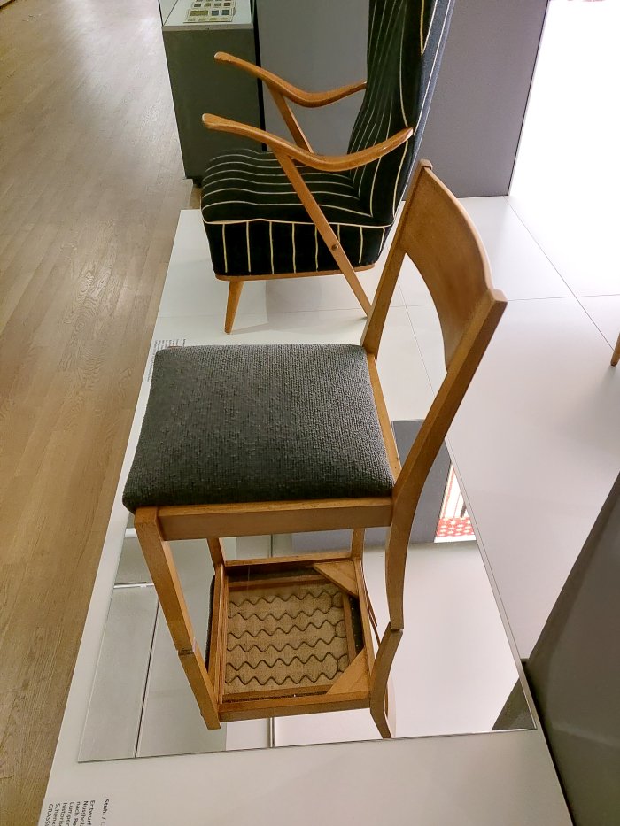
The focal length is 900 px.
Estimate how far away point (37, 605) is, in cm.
200.3
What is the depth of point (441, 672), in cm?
171.8
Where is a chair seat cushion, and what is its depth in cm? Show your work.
Position in the image: (259, 427)
Opposite edges: (139, 440), (375, 419)
Apparent size = √((375 - 139)² + (440 - 419)²) = 237 px
Physical size ≈ 41.0 cm
Depth = focal length × physical size / apparent size = 900 × 41.0 / 237 = 155.7 cm
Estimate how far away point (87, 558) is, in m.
2.10
